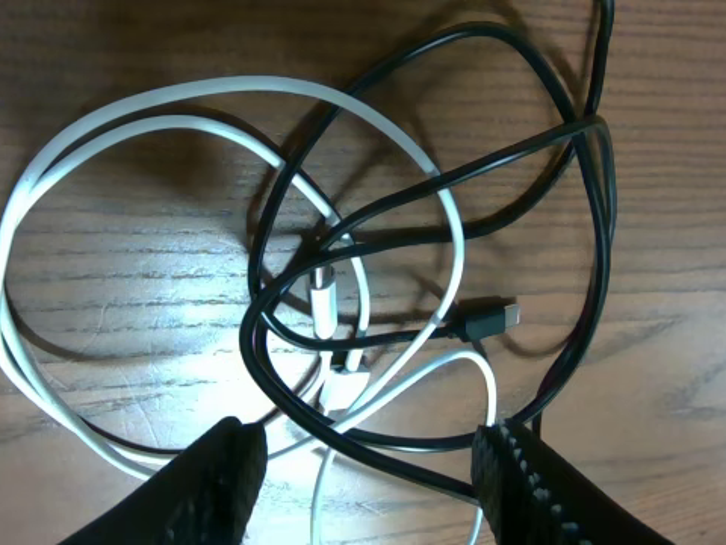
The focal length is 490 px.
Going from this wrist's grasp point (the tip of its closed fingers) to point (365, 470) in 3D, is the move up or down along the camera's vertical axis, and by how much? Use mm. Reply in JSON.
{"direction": "down", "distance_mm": 40}

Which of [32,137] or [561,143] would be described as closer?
[32,137]

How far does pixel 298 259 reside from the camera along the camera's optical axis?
0.143m

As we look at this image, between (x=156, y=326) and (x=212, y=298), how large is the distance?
0.017 metres

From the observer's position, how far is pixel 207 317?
14.2 cm

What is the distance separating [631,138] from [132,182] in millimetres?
149

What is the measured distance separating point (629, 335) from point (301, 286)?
0.134 m

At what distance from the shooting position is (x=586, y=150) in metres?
0.150

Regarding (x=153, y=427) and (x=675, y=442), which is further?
(x=675, y=442)

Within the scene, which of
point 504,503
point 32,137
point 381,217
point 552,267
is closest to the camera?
point 504,503

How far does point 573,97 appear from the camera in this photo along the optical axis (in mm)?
145

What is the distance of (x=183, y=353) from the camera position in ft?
0.475

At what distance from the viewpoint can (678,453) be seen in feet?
0.767

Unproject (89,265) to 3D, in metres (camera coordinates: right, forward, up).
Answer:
(-0.071, 0.128, 0.002)

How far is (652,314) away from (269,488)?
0.525ft

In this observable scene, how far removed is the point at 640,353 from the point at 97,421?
0.655ft

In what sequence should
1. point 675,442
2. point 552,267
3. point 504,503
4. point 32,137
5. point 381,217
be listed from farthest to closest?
point 675,442 > point 552,267 > point 381,217 > point 32,137 > point 504,503

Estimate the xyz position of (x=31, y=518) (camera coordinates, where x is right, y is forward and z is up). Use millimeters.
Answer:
(-104, 154, -77)

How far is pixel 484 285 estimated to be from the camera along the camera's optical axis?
6.44 inches

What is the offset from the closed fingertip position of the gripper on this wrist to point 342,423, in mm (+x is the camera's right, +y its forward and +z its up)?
(-8, 73, -18)

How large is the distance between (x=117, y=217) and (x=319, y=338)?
0.066 meters

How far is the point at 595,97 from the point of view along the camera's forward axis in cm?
14.4

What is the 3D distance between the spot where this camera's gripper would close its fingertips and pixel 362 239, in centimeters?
6.7

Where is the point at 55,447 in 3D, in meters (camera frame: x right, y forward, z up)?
(-0.091, 0.146, -0.052)

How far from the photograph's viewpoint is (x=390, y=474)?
18.2cm

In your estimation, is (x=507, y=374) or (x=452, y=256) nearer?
(x=452, y=256)

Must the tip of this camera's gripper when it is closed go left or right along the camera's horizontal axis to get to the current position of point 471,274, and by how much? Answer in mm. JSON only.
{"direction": "right", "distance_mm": 35}
